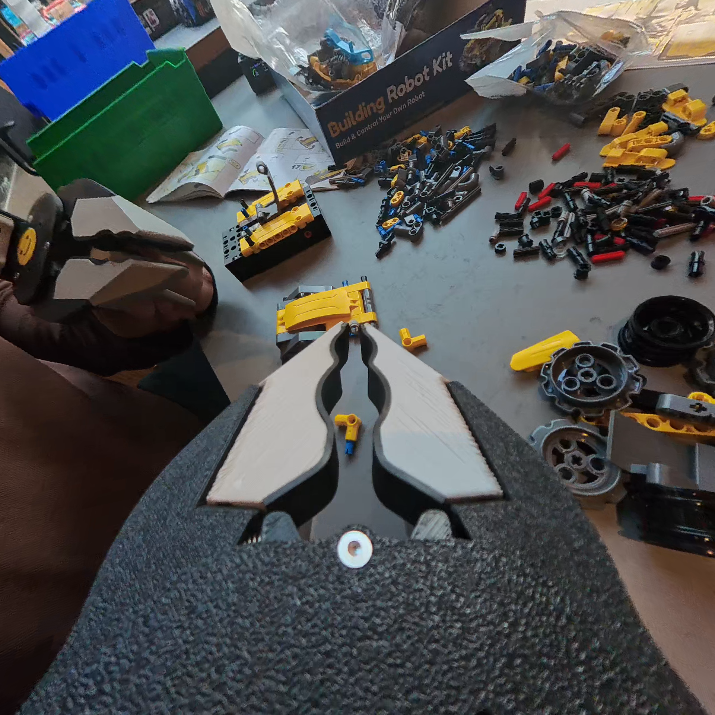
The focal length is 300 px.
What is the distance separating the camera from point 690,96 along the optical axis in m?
0.229

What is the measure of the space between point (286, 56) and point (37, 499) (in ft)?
1.742

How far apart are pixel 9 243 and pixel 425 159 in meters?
0.340

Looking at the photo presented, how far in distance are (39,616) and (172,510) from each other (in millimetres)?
207

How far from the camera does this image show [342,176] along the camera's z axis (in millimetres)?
330

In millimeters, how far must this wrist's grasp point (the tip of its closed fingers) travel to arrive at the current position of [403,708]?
129

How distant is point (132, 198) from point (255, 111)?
0.847 feet

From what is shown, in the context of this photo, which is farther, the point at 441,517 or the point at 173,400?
the point at 173,400

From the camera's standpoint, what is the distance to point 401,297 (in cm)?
23.0

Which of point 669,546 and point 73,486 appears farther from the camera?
point 73,486

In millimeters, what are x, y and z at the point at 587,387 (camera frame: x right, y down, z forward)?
(116, 15, 151)

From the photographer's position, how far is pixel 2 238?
199mm

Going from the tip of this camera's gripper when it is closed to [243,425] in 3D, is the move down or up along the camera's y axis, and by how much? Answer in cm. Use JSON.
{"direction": "down", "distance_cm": 3.2}

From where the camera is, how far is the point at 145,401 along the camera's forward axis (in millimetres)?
321

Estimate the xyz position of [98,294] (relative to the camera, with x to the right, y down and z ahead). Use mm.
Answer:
(-140, -34, 162)

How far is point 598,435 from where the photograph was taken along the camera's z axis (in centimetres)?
13.7

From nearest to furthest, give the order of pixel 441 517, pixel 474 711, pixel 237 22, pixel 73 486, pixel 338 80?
pixel 474 711
pixel 441 517
pixel 73 486
pixel 237 22
pixel 338 80

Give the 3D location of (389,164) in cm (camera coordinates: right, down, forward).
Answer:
(3.3, -20.0, 31.0)

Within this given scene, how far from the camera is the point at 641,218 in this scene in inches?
7.32

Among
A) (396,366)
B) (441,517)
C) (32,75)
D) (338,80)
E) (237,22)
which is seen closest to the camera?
(441,517)

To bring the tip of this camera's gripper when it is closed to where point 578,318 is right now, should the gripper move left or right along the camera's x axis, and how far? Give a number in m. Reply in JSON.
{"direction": "right", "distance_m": 0.132}

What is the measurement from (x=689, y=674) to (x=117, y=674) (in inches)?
7.09

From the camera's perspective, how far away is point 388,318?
225 millimetres

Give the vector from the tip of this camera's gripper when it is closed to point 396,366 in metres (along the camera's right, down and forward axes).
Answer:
(0.014, 0.017, -0.047)

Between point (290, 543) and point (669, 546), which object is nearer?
point (290, 543)

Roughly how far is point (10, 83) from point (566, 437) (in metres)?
1.032

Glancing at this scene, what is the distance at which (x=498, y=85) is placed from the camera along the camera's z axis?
10.00 inches
